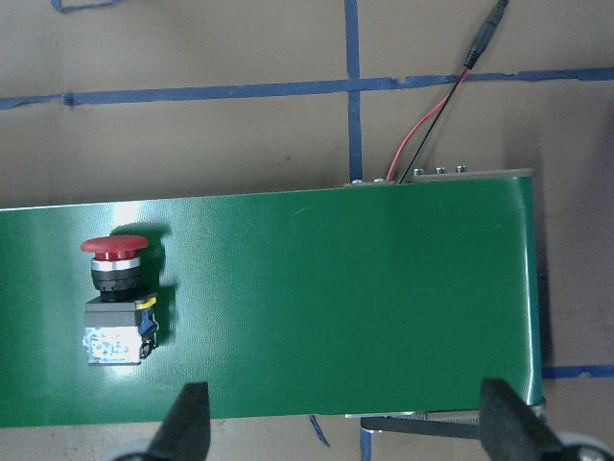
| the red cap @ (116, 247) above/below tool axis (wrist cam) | 0.033 m up |
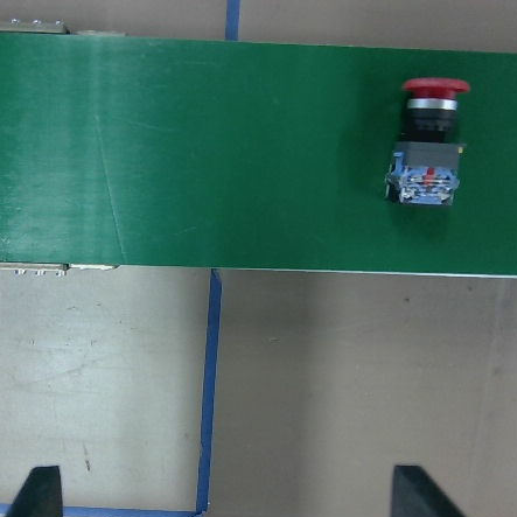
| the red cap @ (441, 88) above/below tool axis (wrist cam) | 0.159 m up |
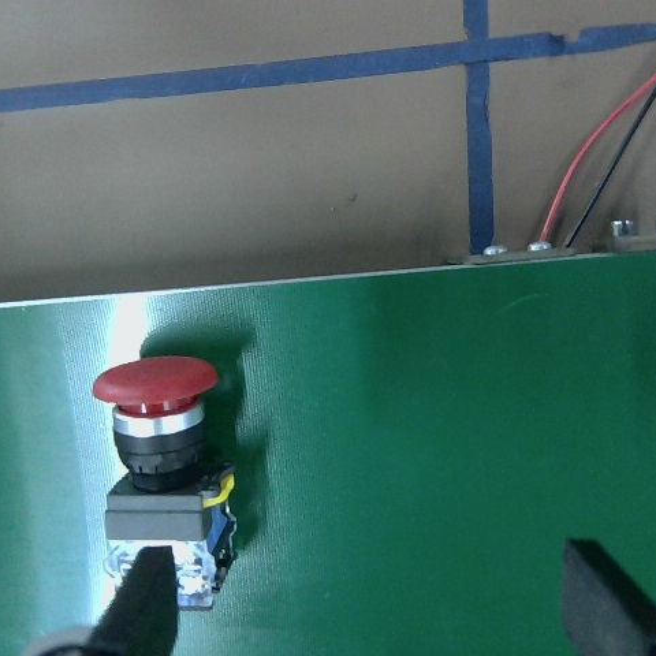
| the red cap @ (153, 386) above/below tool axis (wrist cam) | 0.035 m up |
